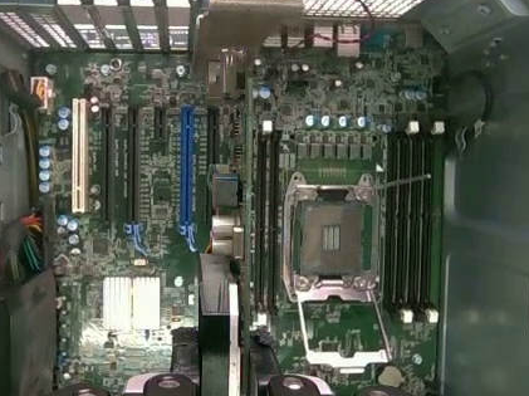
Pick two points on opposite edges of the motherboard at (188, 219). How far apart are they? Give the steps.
True span ≈ 31.0 cm
Edges: (45, 224), (440, 211)
Span in the image = √((440 − 45)² + (224 − 211)²) = 395 px
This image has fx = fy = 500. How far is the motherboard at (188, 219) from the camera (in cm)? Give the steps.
Distance = focal length × true span / span in the image = 500 × 31.0 / 395 = 39.2 cm
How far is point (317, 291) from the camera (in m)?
0.386
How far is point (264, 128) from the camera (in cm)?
37.0
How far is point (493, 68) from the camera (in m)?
0.331
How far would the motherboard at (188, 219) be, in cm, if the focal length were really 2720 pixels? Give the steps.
Distance = focal length × true span / span in the image = 2720 × 31.0 / 395 = 213.5 cm
